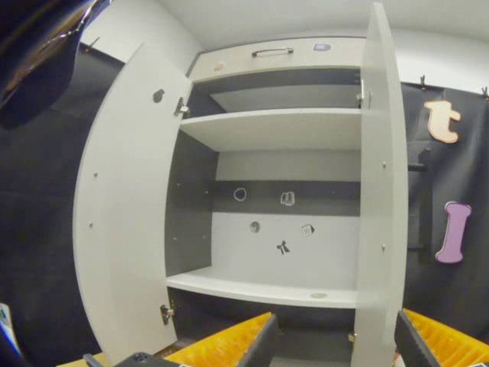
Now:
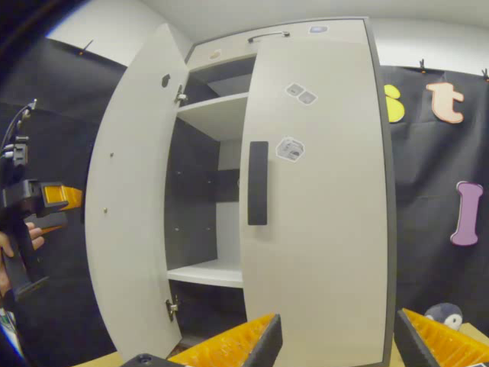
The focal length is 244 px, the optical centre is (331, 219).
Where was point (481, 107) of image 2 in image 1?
[478, 126]
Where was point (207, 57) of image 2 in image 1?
[210, 69]
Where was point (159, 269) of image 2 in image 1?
[158, 276]
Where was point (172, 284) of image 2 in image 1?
[169, 290]
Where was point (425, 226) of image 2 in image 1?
[412, 243]
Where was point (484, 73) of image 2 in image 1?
[484, 92]
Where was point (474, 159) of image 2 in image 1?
[466, 179]
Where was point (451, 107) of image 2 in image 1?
[447, 126]
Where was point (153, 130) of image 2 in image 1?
[156, 143]
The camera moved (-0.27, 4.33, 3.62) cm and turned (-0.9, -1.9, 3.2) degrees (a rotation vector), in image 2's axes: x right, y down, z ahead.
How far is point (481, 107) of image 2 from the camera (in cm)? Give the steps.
Same point in image 1: (478, 126)
Lens distortion: too large to triangulate
Estimated depth: about 84.8 cm
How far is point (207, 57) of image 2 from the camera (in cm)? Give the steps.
Same point in image 1: (210, 69)
Lens distortion: too large to triangulate
Estimated depth: about 45.8 cm
